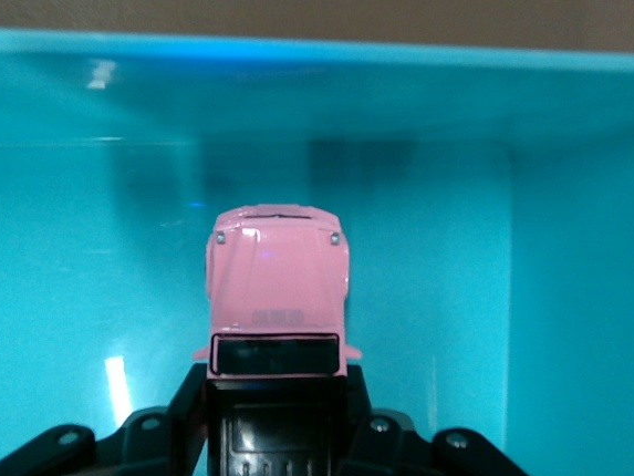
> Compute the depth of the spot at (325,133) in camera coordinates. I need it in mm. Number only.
202
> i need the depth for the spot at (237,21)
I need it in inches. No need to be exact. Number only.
8
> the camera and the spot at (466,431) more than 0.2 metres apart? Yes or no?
no
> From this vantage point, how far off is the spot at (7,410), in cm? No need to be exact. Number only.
20
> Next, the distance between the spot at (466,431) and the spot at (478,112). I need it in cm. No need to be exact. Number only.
12
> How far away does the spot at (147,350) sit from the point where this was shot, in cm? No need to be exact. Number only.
21
